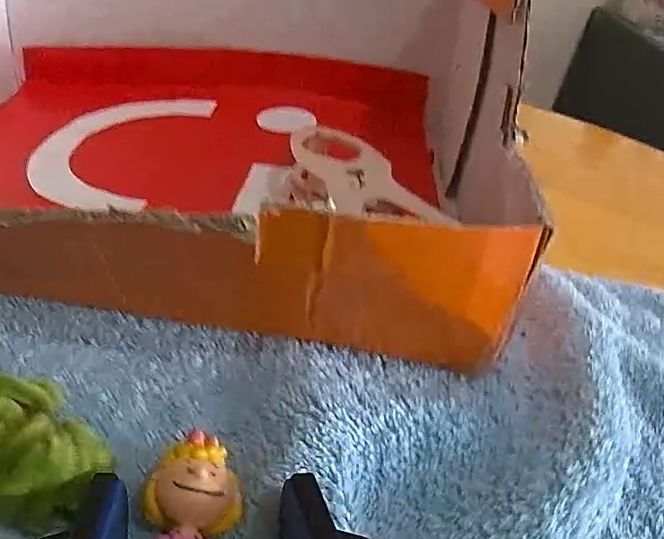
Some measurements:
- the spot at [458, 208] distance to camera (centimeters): 24.9
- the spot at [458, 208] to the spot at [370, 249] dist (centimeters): 12.6
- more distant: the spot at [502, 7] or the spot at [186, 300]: spot at [502, 7]
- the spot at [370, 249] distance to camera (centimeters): 13.5
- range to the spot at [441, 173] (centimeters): 27.4
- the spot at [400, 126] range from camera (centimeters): 31.3
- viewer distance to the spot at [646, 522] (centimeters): 13.4
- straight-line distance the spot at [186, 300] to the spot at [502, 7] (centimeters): 16.5
